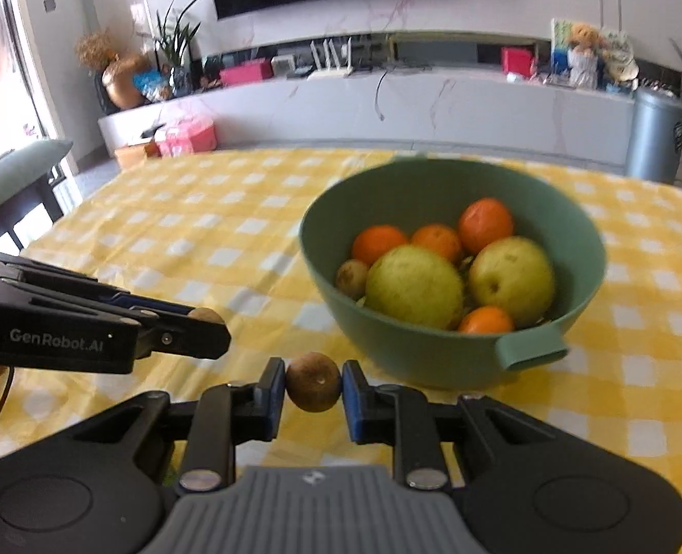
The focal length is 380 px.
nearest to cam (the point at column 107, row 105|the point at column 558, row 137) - The point at column 558, row 137.
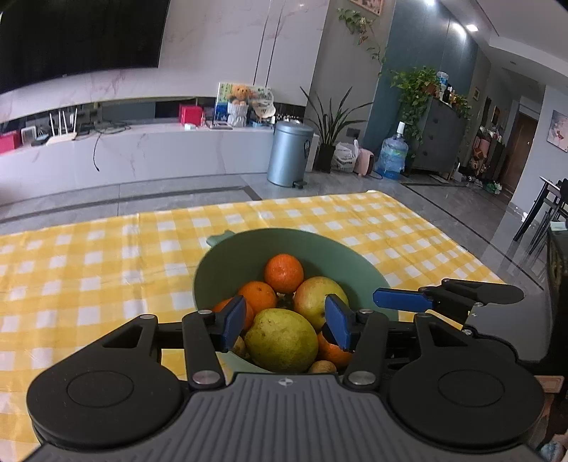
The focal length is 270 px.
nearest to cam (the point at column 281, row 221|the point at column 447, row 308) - The point at column 447, row 308.
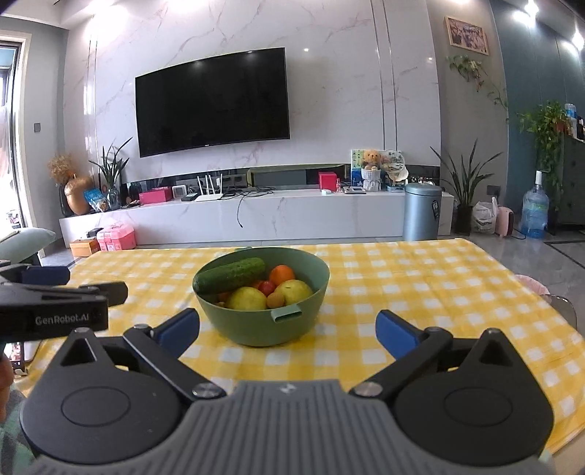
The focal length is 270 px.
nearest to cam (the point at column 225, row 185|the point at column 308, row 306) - The point at column 308, row 306.
